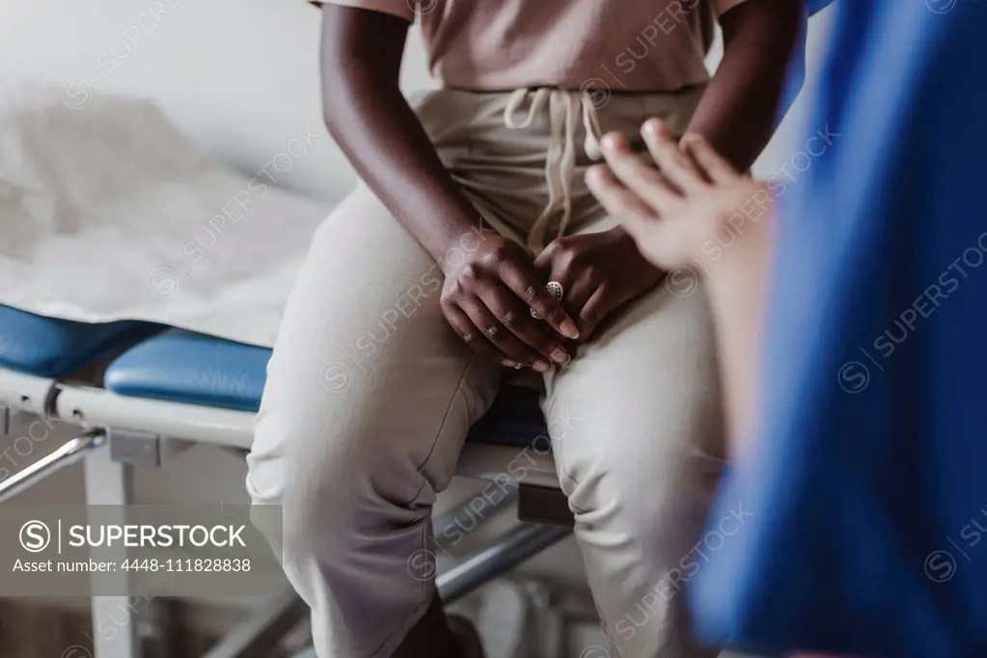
What distance separates the white drawstring cord @ (557,148) from the camera? Tell me briefly.
Answer:
The depth of the white drawstring cord @ (557,148) is 1.51 m.
Range to the blue padded cushion @ (246,380)? Tell me briefly.
Answer:
The distance between the lens and the blue padded cushion @ (246,380) is 1.52 m.
